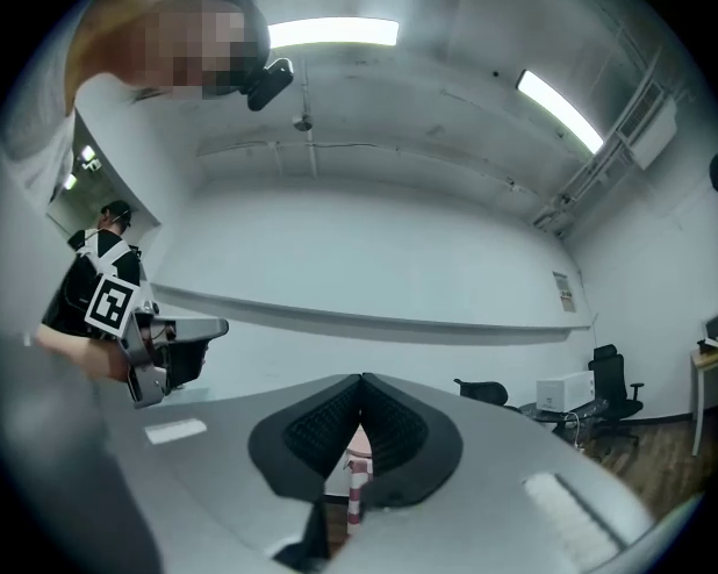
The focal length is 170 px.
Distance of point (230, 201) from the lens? The camera sees point (230, 201) at a depth of 169.9 centimetres.
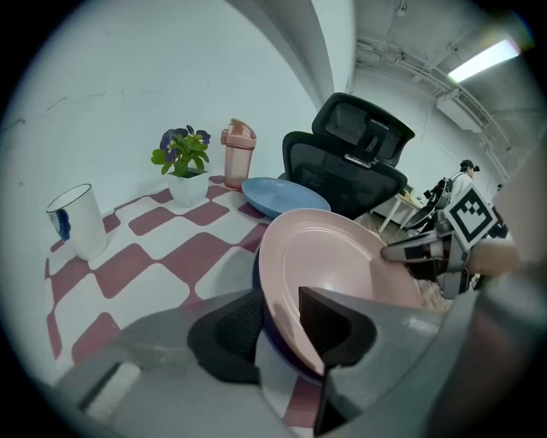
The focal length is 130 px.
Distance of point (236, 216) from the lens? The camera sees point (236, 216) at a depth of 26.1 centimetres.
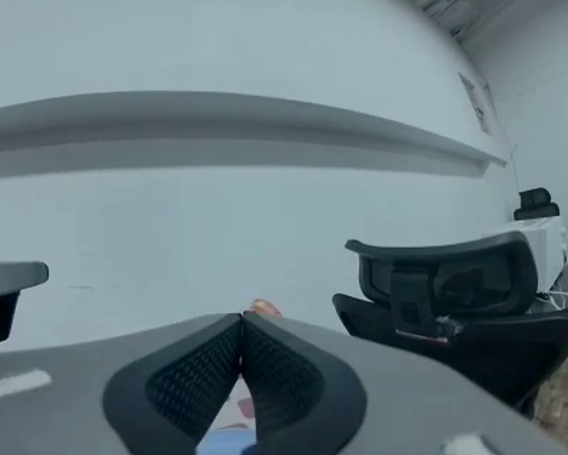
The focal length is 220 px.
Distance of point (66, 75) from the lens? The camera sees point (66, 75) at a depth of 30.1 centimetres.
